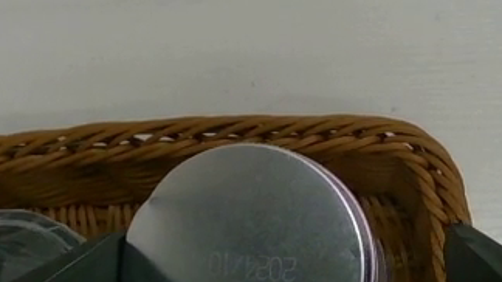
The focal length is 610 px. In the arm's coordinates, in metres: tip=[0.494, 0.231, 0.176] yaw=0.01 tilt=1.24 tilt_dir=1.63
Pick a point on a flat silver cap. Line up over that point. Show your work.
Flat silver cap: at (251, 268)
Spot straight below the gripper: (286, 242)
Gap right in the picture ≈ -0.005 m
Gap up in the picture ≈ -0.009 m
Picture right, in the arm's axes = (cos(yaw), sin(yaw)) = (cos(0.01), sin(0.01)) = (1.000, 0.010)
Picture up, in the arm's axes = (-sin(yaw), cos(yaw)) = (-0.010, 1.000)
Move = gap right × picture right + gap up × picture up = -0.005 × (1.000, 0.010) + (-0.009) × (-0.010, 1.000) = (-0.005, -0.009) m
New position = tip + move = (0.494, 0.231) + (-0.005, -0.009) = (0.489, 0.222) m
Distance to move = √((-0.005)² + (-0.009)²) = 0.010 m
Lined up before moving (within 0.02 m)? 0.010 < 0.02, so yes
